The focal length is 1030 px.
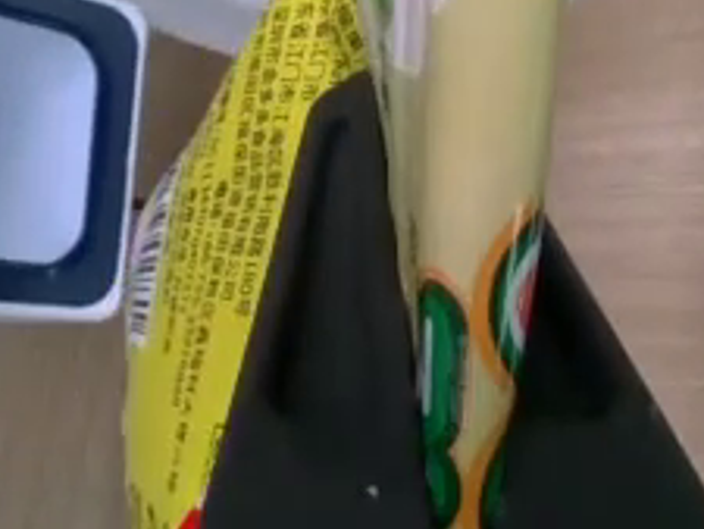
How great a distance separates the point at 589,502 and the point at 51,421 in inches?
11.82

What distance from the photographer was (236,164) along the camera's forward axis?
0.451 ft

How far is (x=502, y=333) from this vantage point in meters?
0.07

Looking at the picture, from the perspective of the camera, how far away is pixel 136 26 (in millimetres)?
294

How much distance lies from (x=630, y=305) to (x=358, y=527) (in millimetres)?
395

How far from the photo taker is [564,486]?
76 mm

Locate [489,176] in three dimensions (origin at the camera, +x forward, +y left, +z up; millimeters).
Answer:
(72, -10, 6)

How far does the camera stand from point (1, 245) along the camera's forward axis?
269 millimetres

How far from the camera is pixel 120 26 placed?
0.948 feet

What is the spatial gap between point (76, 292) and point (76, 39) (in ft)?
0.24

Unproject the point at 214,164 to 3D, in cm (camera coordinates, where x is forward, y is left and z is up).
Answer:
(14.2, 1.9, 1.4)

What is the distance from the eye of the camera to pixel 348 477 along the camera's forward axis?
0.250ft

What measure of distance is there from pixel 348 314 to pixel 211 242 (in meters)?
0.06

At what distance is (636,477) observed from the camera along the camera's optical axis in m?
0.08

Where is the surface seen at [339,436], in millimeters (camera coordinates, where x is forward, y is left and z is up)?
(79, 1, -13)

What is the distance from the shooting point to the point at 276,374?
84mm
